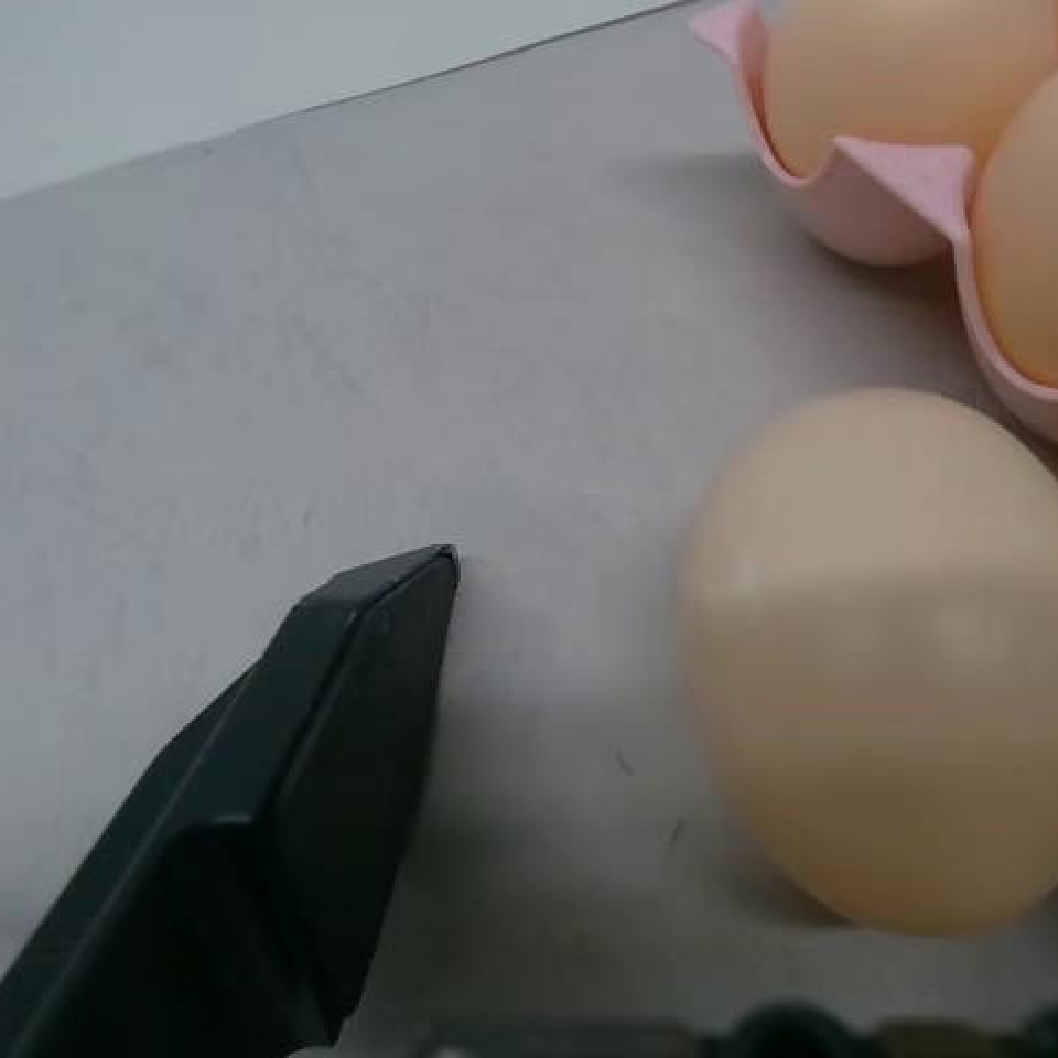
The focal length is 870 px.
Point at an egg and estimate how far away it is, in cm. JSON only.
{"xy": [907, 640], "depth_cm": 6.6}
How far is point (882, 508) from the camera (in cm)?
7.1
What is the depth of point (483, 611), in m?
0.103
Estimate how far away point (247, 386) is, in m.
0.121
